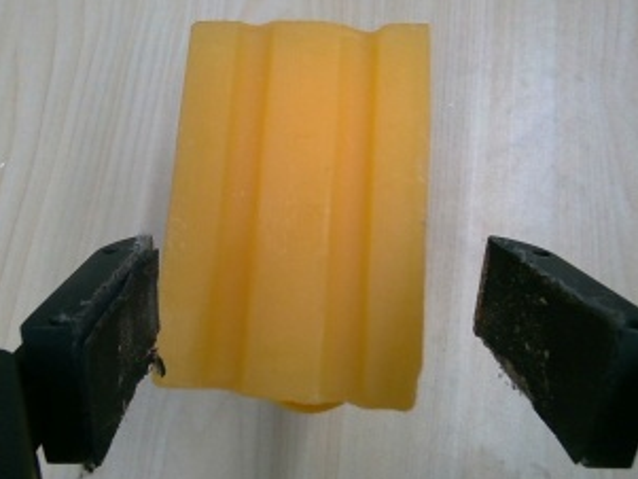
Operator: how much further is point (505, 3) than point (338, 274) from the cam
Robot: ~10.7 centimeters
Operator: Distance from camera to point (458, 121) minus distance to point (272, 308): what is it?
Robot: ~9.9 centimeters
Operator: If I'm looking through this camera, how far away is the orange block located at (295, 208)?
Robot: ~12.2 centimeters
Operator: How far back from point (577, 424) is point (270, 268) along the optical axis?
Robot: ~4.5 centimeters
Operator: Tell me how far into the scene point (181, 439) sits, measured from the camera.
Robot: ~19.5 centimeters
